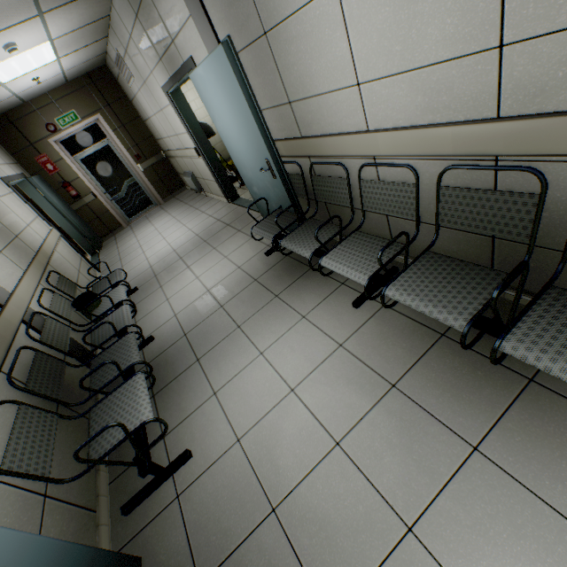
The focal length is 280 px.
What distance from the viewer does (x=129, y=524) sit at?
185 cm

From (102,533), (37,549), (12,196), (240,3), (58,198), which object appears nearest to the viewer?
(37,549)

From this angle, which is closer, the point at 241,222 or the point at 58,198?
the point at 241,222

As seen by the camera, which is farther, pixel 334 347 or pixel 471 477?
pixel 334 347

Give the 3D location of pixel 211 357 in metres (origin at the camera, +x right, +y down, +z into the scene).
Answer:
(-0.69, 0.71, 2.71)

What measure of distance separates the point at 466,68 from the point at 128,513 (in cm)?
322

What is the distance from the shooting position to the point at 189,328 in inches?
126

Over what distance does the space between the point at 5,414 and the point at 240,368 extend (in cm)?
156

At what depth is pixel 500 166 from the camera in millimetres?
1414

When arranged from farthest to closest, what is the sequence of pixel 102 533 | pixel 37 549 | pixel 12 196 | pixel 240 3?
pixel 12 196 > pixel 240 3 > pixel 102 533 > pixel 37 549

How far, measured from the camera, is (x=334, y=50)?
1784 mm

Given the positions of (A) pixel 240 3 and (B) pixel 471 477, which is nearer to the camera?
(B) pixel 471 477

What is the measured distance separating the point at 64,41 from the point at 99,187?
3.77 m

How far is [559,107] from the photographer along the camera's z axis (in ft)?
3.77

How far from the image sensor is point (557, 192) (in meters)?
1.34

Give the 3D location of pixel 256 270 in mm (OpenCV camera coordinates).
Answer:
(-336, -160, 3527)

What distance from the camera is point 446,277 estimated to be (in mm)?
1679

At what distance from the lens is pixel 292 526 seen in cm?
149

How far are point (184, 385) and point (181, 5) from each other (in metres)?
3.68

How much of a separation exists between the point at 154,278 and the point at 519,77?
4.71m

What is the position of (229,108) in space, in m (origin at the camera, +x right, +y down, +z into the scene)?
(-0.57, -1.84, 2.98)

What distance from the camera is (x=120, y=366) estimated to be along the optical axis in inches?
93.7

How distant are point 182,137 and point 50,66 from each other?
98.0 inches
